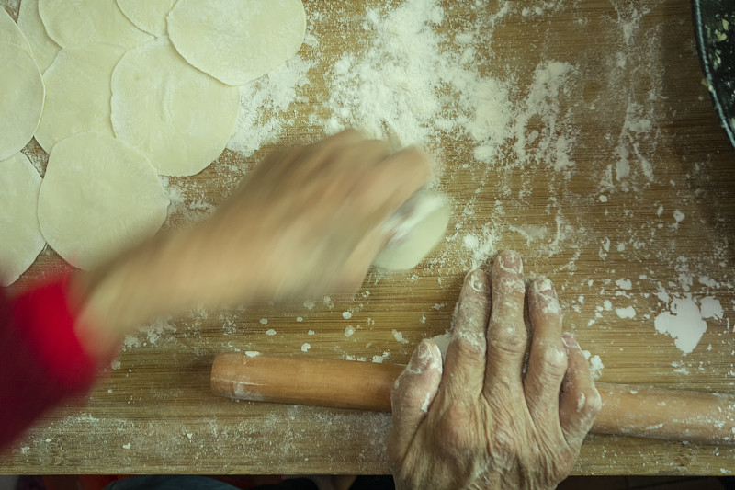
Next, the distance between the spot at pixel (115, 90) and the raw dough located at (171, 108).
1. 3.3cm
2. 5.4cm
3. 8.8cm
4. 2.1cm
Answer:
1. 3.3cm
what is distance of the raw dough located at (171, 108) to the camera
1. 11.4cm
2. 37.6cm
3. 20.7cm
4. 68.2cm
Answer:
2. 37.6cm
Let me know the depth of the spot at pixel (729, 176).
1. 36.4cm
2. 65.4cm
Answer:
1. 36.4cm
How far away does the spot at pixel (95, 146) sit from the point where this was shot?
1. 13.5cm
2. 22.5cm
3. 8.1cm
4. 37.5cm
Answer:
4. 37.5cm
